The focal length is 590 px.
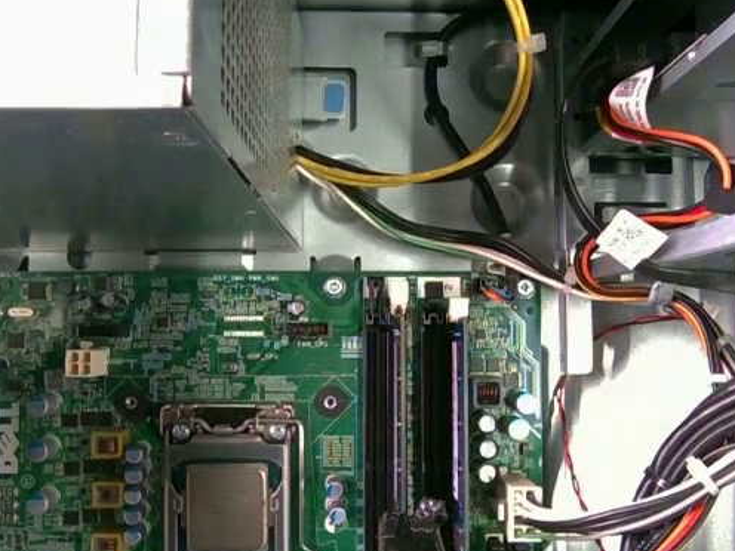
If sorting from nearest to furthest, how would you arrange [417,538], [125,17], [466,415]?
[125,17], [417,538], [466,415]

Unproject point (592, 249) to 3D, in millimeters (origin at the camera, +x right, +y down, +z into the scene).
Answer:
(76, -9, 199)

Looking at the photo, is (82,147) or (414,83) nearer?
(82,147)

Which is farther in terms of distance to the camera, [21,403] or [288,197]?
[21,403]

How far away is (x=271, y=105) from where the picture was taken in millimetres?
164

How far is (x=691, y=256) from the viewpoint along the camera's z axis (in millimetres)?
143

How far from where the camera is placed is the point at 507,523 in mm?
195

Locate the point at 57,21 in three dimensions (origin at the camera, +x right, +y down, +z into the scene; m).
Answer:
(-0.044, -0.036, 0.086)

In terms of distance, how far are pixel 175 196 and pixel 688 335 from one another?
0.683 feet

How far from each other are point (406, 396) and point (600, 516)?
77 mm

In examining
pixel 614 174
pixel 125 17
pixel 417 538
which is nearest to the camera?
pixel 125 17

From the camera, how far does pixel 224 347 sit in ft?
0.73

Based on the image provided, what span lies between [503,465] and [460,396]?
32 millimetres

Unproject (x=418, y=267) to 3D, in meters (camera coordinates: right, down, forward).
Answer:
(0.020, -0.003, 0.234)

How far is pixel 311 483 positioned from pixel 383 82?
0.16 m

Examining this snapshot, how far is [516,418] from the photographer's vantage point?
0.701ft

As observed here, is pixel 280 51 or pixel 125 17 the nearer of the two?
pixel 125 17

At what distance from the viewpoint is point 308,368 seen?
8.73 inches

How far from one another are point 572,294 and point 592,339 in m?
0.03

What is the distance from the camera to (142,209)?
15.6 centimetres

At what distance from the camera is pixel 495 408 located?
0.21 meters

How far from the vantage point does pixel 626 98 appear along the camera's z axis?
0.568 ft

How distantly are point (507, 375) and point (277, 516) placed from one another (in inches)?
3.94
